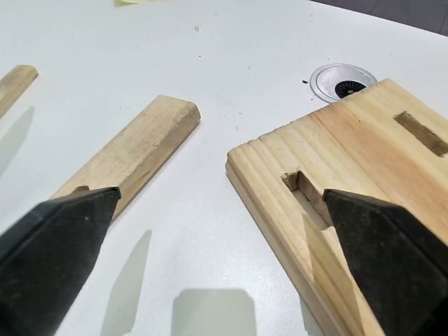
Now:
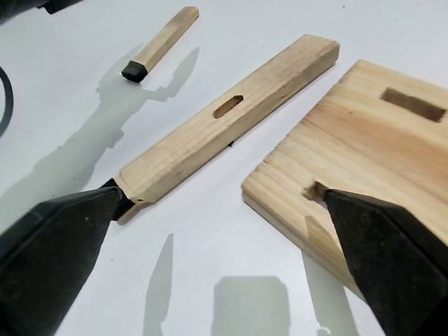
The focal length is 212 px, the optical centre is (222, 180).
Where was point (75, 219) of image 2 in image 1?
on the gripper
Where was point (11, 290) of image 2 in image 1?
on the gripper
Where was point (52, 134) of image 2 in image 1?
out of view
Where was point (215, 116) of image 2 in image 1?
hidden
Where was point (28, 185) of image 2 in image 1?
out of view
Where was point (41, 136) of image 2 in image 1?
out of view
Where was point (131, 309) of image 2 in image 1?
out of view
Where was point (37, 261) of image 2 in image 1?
on the gripper
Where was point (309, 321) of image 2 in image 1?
out of view
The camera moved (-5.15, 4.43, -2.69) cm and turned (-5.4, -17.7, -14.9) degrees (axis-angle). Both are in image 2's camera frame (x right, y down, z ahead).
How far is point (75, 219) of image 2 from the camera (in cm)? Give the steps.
In image 1: it moves with the camera, so can't triangulate
Depth by eye ≈ 7.0 cm
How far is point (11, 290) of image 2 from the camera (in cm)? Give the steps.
In image 1: it moves with the camera, so can't triangulate
Depth by eye ≈ 4.9 cm
